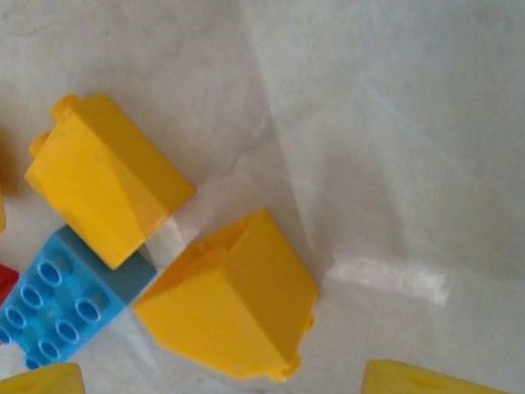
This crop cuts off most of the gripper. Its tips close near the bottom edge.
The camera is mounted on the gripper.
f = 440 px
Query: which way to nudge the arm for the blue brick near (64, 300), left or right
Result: In this image, the blue brick near (64, 300) sits on the gripper's left.
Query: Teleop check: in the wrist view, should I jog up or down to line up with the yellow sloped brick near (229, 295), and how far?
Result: Viewed through the wrist-mounted camera, the yellow sloped brick near (229, 295) is displaced vertically from the gripper's boresight by 1.6cm up.
